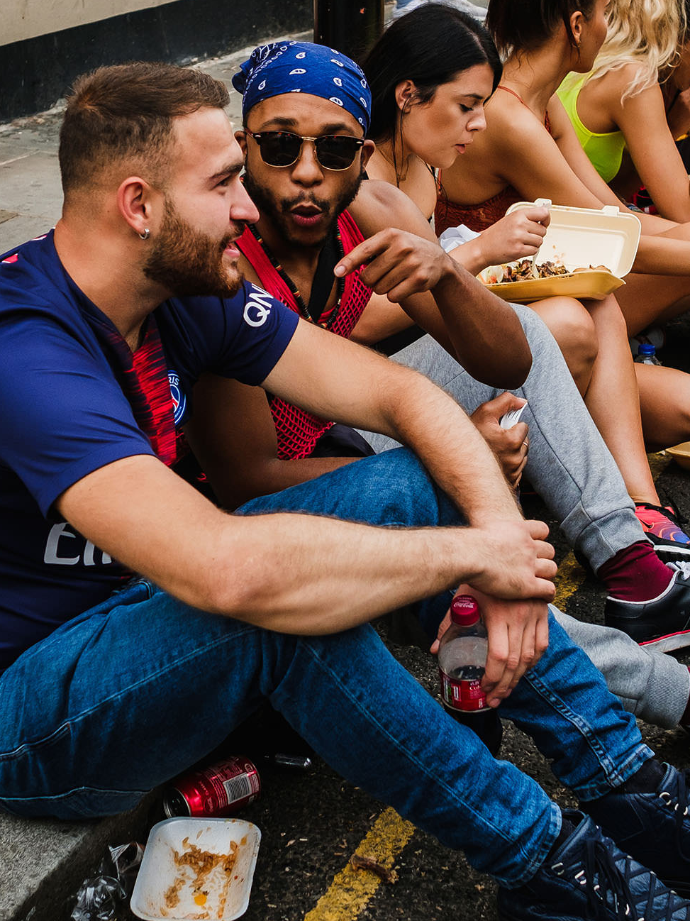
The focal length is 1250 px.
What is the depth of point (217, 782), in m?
2.51
